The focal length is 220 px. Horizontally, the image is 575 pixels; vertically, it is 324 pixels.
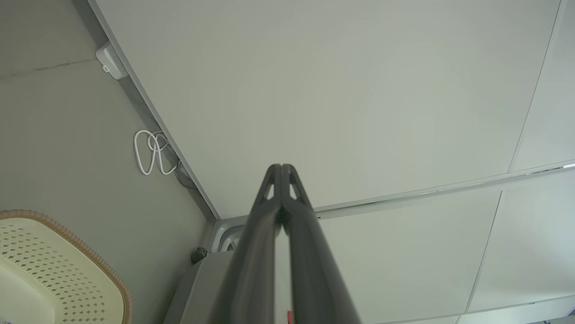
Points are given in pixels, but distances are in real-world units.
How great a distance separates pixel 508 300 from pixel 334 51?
188.6 cm

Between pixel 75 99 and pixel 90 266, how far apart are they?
423 millimetres

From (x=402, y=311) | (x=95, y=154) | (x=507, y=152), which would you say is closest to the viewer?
(x=95, y=154)

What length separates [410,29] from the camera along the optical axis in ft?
1.906

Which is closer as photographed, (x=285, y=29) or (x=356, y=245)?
(x=285, y=29)

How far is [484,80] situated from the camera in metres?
0.640

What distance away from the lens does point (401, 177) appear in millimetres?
838

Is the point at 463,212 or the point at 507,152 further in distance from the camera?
the point at 463,212

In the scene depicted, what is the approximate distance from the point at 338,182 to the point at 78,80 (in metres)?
0.858

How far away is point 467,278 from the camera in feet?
3.878

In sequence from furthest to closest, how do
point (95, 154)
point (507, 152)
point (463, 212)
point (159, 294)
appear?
point (463, 212), point (507, 152), point (159, 294), point (95, 154)

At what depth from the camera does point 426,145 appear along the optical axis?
763mm

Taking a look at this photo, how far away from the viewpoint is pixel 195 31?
1.938 ft

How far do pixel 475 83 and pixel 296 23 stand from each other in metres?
0.563

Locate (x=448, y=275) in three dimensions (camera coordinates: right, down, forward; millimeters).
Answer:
(883, 656, 1166)

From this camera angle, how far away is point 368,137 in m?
0.752

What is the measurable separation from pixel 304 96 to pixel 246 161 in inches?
12.54

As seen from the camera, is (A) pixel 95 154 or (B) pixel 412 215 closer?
(A) pixel 95 154

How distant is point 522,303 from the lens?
1.303 metres

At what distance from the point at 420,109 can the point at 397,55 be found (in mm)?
194

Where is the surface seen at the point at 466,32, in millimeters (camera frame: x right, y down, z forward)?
(487, -334, 576)

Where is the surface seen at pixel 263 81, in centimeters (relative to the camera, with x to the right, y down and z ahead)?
(-7.4, -22.1, 66.1)

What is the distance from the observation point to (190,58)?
62.8 centimetres
